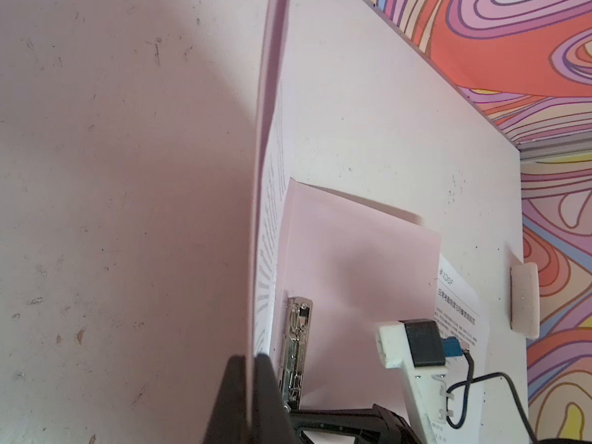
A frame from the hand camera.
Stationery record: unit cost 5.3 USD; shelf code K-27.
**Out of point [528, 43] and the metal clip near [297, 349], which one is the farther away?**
point [528, 43]

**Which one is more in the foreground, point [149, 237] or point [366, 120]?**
point [149, 237]

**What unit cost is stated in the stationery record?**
The stated unit cost is 5.3 USD.

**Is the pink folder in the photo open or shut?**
The pink folder is open, with one side raised upright.

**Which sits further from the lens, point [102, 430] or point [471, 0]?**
point [471, 0]

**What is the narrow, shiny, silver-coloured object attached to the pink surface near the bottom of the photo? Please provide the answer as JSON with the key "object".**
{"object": "metal clip"}

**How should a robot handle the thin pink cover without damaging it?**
The robot should grip the cover lightly by its edge and move it slowly to avoid creasing or tearing it.

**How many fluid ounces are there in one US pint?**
16 US fluid ounces

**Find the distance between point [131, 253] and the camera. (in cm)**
22.7

